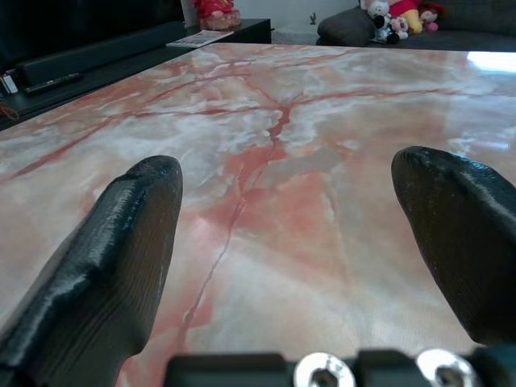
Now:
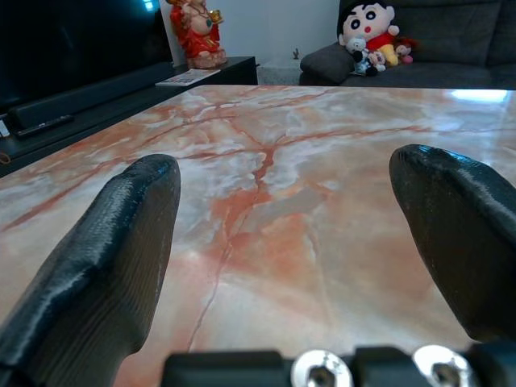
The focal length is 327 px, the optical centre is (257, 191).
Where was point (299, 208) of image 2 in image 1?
[317, 166]
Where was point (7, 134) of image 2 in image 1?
[15, 90]
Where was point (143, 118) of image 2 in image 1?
[153, 74]
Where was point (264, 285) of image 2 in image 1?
[278, 240]
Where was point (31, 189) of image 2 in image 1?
[38, 140]
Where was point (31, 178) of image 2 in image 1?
[39, 129]
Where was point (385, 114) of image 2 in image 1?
[411, 76]
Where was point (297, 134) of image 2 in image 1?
[316, 93]
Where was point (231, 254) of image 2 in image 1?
[245, 209]
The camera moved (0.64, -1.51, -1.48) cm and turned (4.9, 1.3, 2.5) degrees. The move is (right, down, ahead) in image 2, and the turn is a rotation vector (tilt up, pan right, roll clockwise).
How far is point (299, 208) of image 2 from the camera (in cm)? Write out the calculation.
Match in image 1: (317, 166)
Lens distortion: small
With the camera's turn undone = (317, 166) rotated by (-4.9, -1.3, -2.5) degrees = (309, 192)
Disparity in y = 192 - 208 = -16 px
Pixels from centre = 192 - 191 = 1 px
Depth = (focal length * move down - pixels from centre * move ahead) / disparity = (327 * (-1.51) - 1 * (-1.48)) / (-16) = (-493.77 - (-1.48)) / (-16) = -492.29 / (-16) = 30.8 cm
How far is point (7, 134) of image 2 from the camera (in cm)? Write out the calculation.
Match in image 1: (15, 90)
Lens distortion: small
With the camera's turn undone = (15, 90) rotated by (-4.9, -1.3, -2.5) degrees = (5, 129)
Disparity in y = 129 - 134 = -5 px, too small to triangulate
Estimated depth ≈ 92.3 cm
